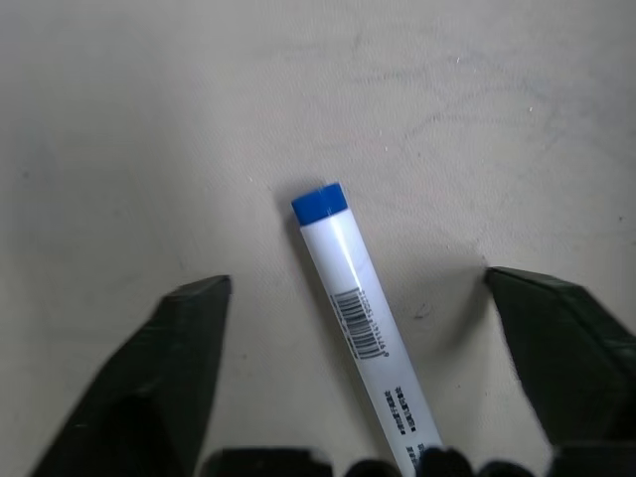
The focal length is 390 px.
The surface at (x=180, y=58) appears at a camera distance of 4.3 in.
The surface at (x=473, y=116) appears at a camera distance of 4.3 in.
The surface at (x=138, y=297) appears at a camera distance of 4.6 in.
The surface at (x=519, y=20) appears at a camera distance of 4.2 in.
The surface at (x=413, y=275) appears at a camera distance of 4.5 in.
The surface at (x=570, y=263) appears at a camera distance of 4.5 in.
